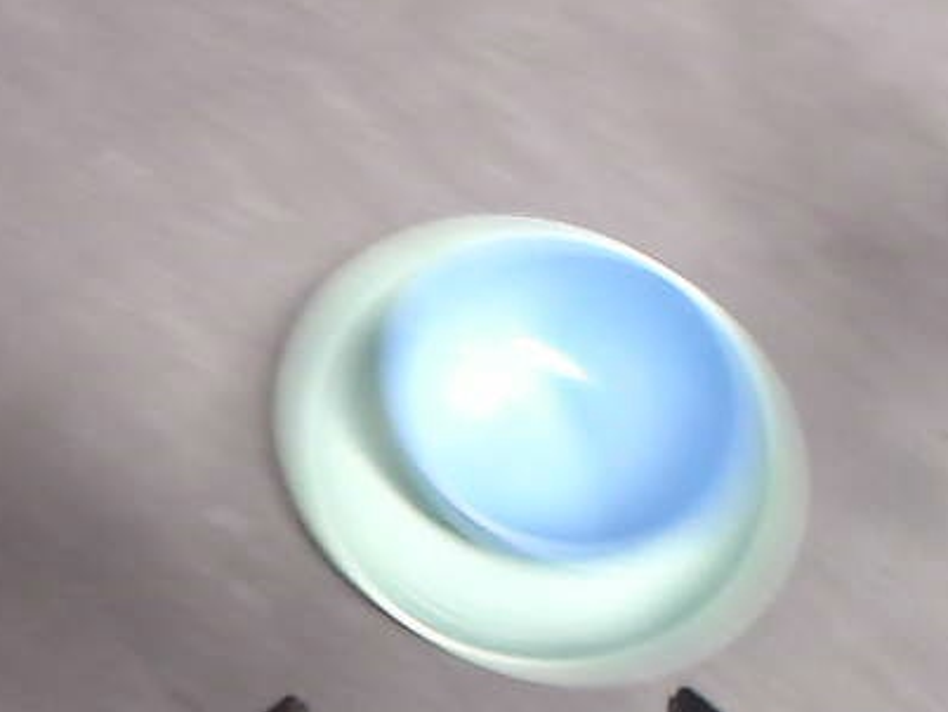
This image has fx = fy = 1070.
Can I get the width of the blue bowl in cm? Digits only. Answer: 14
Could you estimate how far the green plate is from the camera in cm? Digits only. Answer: 42
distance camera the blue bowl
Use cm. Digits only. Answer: 45
